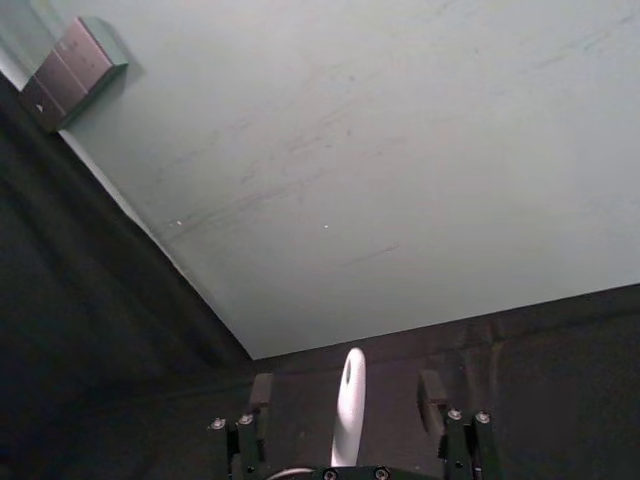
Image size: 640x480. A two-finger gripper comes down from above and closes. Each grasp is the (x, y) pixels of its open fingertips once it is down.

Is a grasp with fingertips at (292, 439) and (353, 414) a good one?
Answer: No

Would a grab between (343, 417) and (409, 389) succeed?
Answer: Yes

